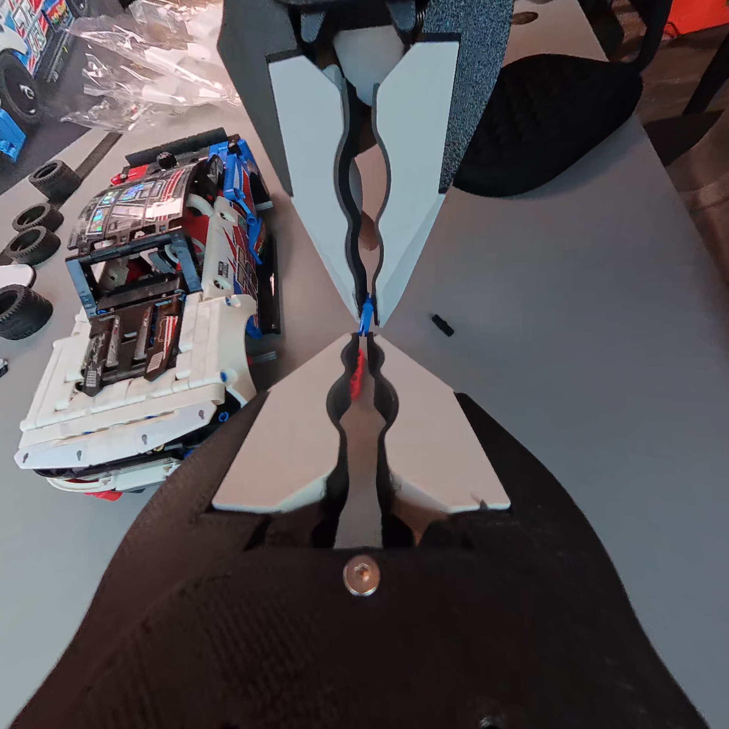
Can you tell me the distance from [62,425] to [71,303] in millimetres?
181

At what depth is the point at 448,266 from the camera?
21.4 centimetres

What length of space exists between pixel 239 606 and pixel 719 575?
176 mm

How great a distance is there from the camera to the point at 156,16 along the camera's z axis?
1.357ft

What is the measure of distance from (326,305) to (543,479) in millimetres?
175

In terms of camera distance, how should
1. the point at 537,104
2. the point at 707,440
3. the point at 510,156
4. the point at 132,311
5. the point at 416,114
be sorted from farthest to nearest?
the point at 537,104 → the point at 510,156 → the point at 132,311 → the point at 707,440 → the point at 416,114

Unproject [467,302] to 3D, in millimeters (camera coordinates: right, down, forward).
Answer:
(66, -40, 197)

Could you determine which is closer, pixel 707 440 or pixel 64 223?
pixel 707 440

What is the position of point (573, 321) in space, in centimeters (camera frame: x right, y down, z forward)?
(12.1, -2.5, 17.8)

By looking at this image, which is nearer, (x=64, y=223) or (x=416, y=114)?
(x=416, y=114)

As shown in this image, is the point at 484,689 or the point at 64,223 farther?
the point at 64,223

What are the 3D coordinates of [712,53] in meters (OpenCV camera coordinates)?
(1.646, -1.471, 1.449)

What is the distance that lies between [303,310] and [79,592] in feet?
0.633

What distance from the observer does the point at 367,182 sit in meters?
0.275

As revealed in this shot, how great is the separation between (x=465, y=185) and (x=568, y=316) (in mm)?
136

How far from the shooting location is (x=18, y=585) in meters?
0.160

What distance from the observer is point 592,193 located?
0.222 meters

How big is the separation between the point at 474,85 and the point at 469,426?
0.107m

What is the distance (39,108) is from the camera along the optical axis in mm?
398

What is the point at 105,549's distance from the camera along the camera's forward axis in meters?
0.162

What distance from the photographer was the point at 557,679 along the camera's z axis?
4.0 centimetres

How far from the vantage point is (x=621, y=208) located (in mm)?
211

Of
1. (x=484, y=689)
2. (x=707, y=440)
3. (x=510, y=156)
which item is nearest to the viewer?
(x=484, y=689)
